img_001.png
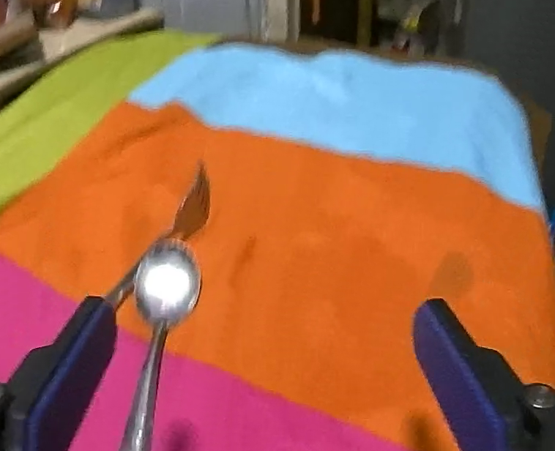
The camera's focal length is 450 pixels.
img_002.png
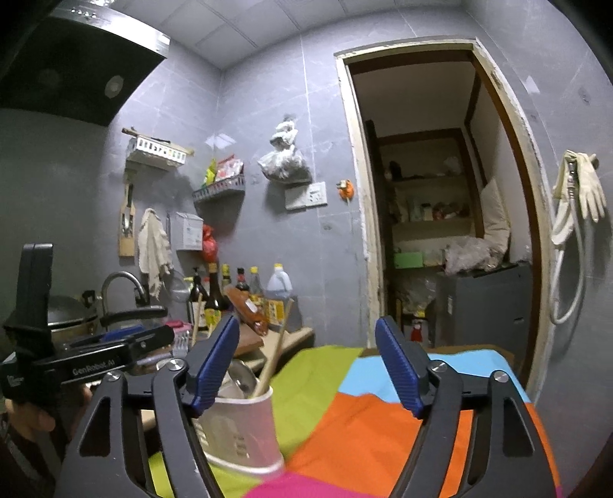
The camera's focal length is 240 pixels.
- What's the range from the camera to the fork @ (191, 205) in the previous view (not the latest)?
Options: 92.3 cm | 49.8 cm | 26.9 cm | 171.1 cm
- 26.9 cm
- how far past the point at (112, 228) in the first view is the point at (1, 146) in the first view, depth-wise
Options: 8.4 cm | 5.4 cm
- 8.4 cm
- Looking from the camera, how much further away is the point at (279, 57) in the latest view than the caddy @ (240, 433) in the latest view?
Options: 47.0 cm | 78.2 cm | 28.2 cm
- 78.2 cm
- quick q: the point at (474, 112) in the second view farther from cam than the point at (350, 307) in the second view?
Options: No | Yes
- Yes
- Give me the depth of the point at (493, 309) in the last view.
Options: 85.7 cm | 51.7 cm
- 85.7 cm
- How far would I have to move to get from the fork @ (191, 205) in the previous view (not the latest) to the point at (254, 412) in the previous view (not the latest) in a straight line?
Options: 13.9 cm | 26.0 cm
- 13.9 cm
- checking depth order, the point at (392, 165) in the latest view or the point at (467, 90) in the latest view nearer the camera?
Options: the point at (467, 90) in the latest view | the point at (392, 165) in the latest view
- the point at (467, 90) in the latest view
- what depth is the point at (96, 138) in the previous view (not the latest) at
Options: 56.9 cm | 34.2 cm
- 34.2 cm
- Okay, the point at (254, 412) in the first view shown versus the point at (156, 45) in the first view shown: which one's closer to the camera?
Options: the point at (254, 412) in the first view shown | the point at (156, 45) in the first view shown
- the point at (254, 412) in the first view shown
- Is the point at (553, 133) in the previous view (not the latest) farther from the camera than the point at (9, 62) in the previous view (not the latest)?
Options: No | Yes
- Yes
